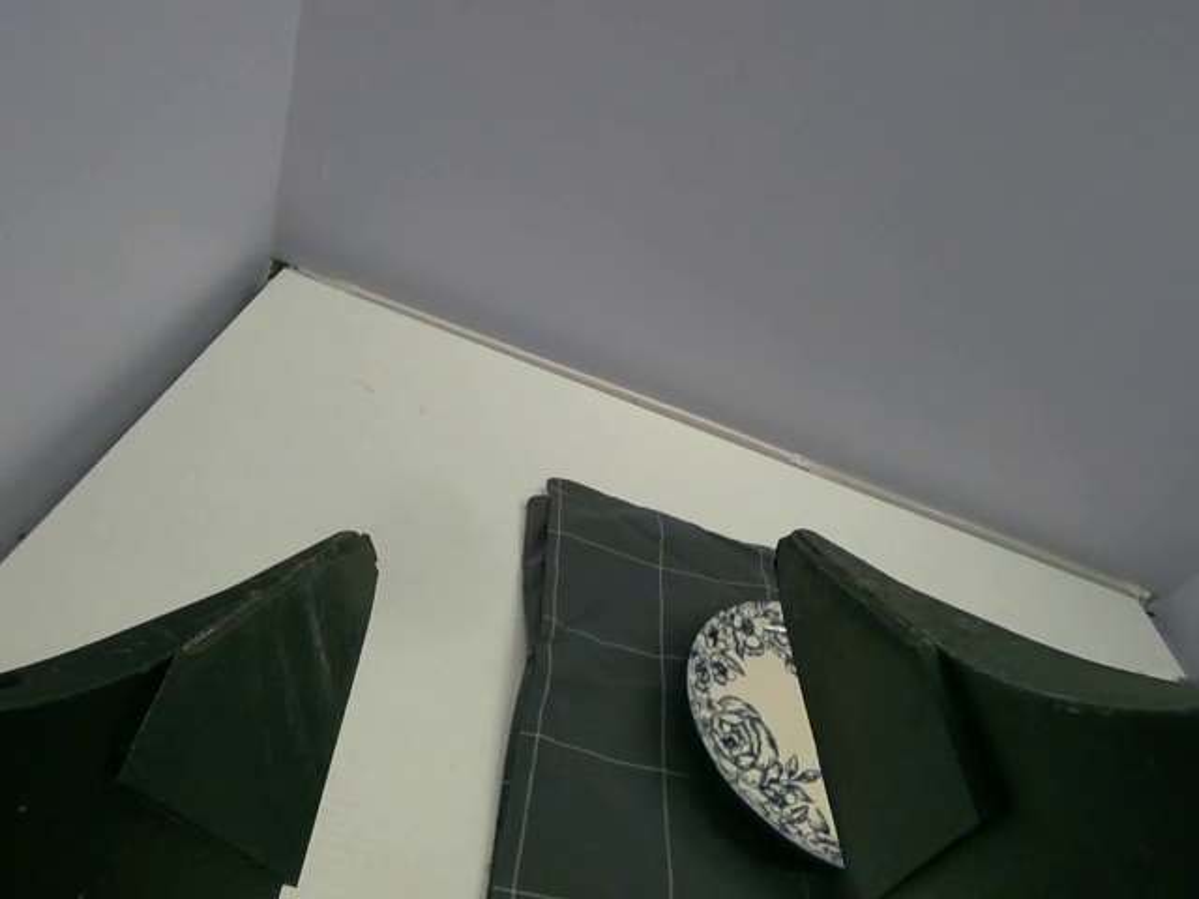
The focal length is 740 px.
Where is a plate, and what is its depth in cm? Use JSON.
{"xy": [742, 684], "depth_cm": 55.0}
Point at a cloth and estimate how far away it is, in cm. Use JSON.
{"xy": [619, 806], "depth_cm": 44.6}
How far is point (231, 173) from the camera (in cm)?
60.1
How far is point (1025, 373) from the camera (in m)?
0.787
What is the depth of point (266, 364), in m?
0.619
